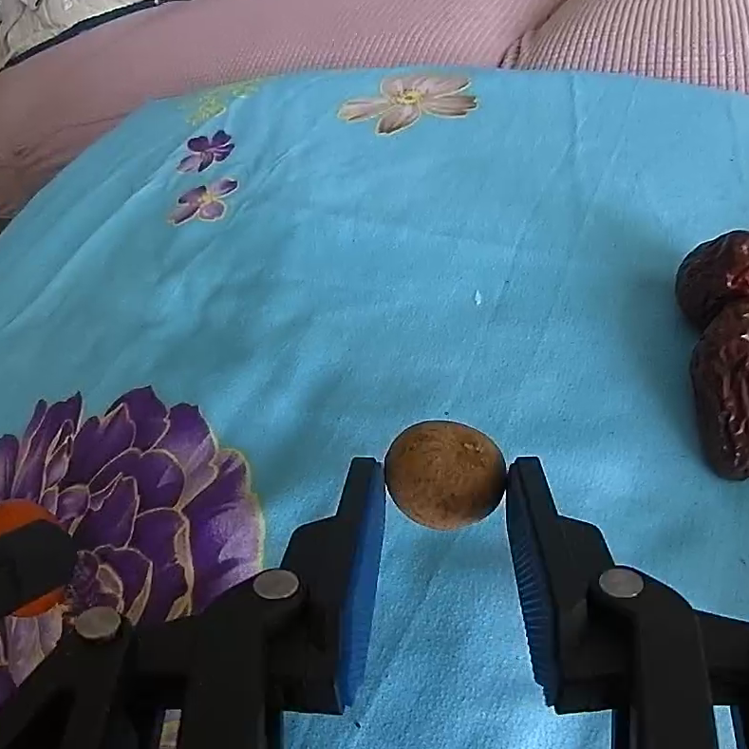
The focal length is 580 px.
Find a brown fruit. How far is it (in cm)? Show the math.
Location: (444, 476)
Endpoints: (445, 421), (445, 531)
Size in pixels = 531 - 421 = 110 px
Real size ≈ 2.4 cm
Distance = focal length × real size / size in pixels = 580 × 2.4 / 110 = 12.7 cm
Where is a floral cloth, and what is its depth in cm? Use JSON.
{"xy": [442, 243], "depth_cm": 24.9}
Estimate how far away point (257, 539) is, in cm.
16.7
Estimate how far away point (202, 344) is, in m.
0.232
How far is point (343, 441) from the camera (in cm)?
18.9
